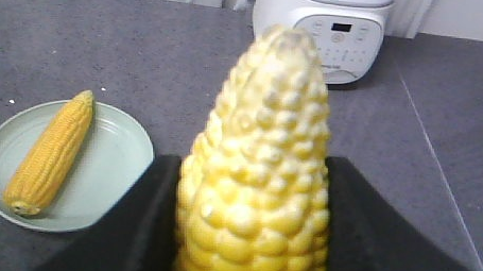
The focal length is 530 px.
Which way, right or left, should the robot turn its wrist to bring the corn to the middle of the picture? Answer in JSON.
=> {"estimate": "left"}
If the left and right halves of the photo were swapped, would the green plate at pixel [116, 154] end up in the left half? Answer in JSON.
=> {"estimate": "no"}
